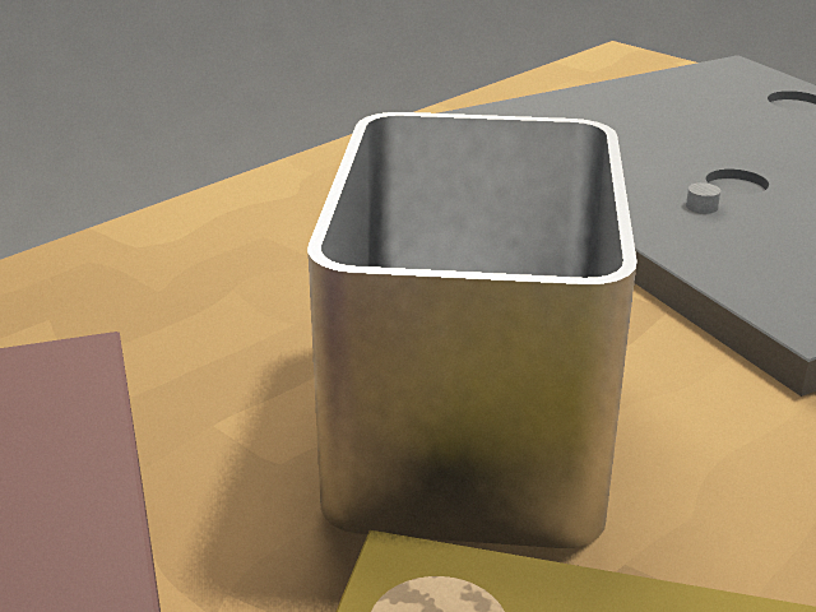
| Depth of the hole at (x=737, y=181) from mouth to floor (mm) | 4 mm |
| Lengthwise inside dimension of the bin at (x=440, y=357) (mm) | 87 mm |
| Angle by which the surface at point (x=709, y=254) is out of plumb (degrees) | 90 deg |
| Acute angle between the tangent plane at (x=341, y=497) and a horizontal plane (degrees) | 90 deg |
